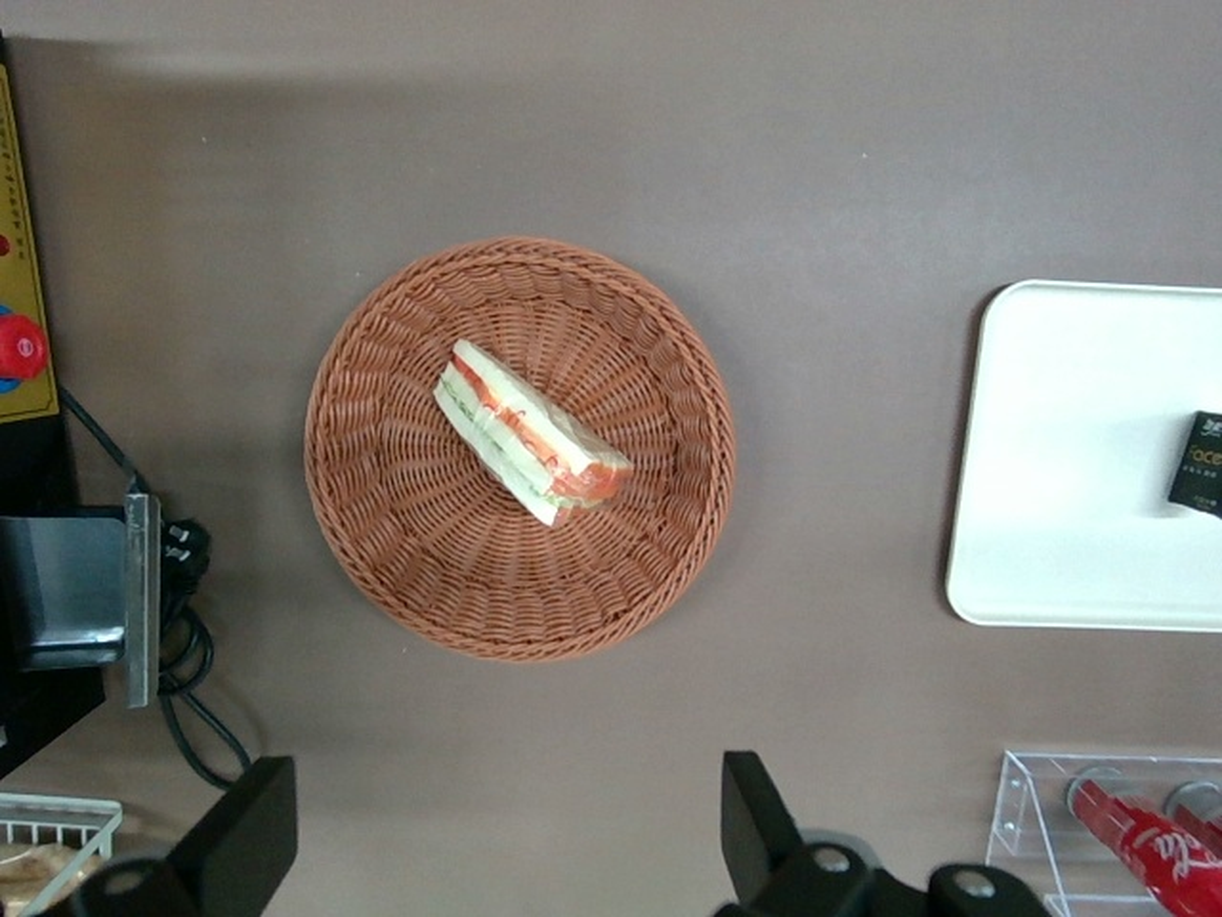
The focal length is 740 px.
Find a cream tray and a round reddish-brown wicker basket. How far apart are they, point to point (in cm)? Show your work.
Cream tray: pixel (1070, 478), depth ~ 57.3 cm
Round reddish-brown wicker basket: pixel (380, 514), depth ~ 54.9 cm
Offset in the image plane ~ 52.9 cm
Depth offset = 57.3 - 54.9 = 2.4 cm
Total distance = sqrt(offset in the image plane**2 + depth offset**2) = sqrt(52.9**2 + 2.4**2) = 53.0 cm
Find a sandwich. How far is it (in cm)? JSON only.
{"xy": [531, 438], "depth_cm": 45.7}
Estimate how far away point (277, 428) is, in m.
0.560
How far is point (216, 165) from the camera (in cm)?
52.5
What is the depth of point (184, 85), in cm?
51.5
